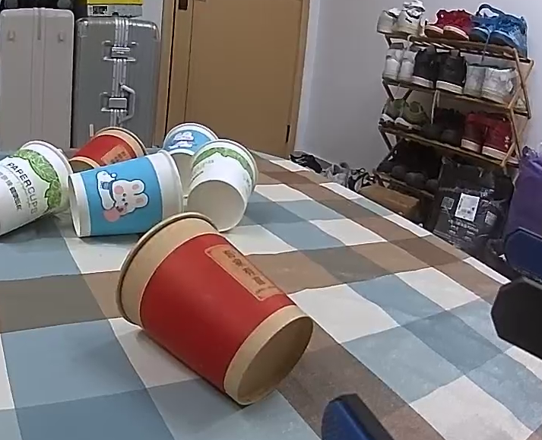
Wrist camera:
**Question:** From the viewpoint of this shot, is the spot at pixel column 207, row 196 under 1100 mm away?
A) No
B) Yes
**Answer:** B)

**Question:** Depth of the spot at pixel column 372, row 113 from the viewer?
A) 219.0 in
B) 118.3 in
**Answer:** B)

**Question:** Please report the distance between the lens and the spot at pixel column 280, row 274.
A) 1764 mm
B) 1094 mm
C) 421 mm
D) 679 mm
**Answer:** C)

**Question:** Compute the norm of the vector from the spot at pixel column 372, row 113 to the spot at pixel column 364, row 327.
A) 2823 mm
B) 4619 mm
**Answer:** A)

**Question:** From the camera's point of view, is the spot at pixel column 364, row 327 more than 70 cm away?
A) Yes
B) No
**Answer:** B)

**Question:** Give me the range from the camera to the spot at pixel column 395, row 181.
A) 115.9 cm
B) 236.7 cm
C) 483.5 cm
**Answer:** B)

